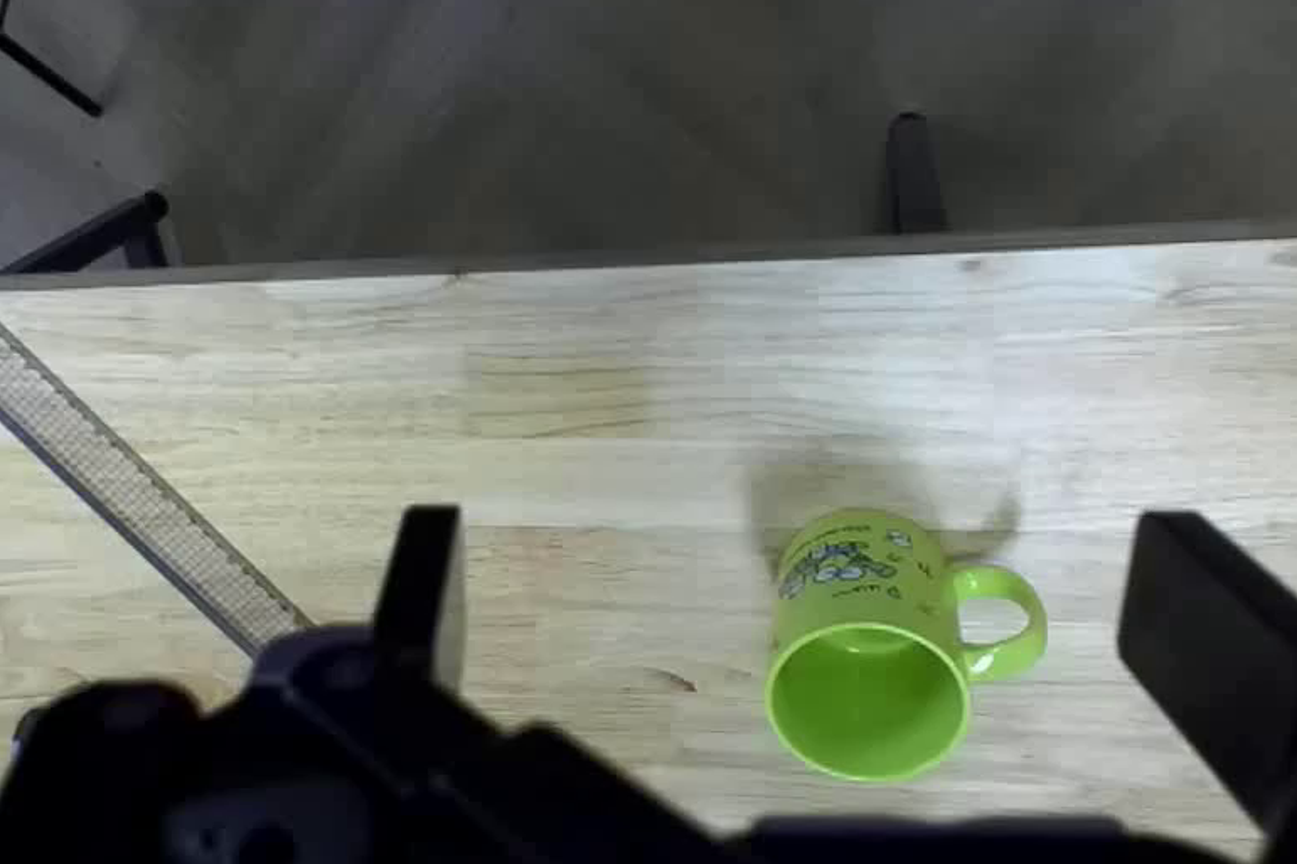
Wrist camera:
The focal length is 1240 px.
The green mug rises 9.6 centimeters from the table.
